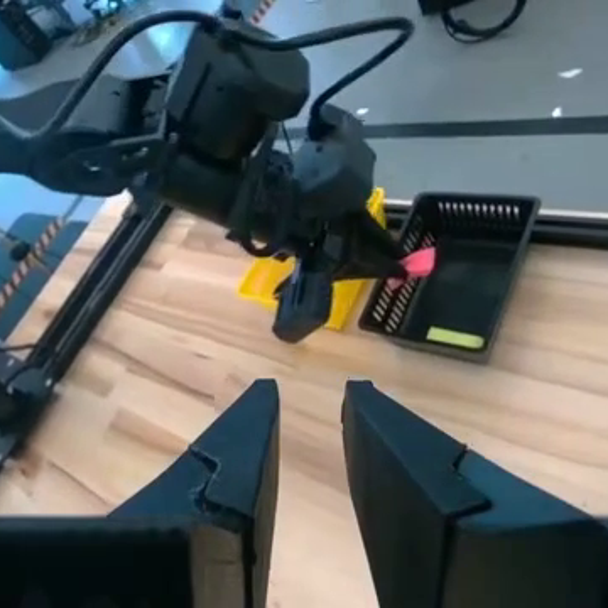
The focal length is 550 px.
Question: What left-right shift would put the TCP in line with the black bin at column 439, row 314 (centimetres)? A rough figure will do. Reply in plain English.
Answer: Laterally, the black bin at column 439, row 314 lies away from the gripper tips by 15 centimetres to the right.

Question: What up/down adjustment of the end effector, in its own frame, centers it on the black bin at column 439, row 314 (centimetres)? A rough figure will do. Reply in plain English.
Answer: The up/down offset of the black bin at column 439, row 314 from the tool axis, in the tool frame, is 13 centimetres down.

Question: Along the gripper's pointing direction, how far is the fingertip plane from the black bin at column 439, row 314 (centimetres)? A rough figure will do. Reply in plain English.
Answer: In the gripper's forward direction, the gap from the tips to the black bin at column 439, row 314 measures 38 centimetres.

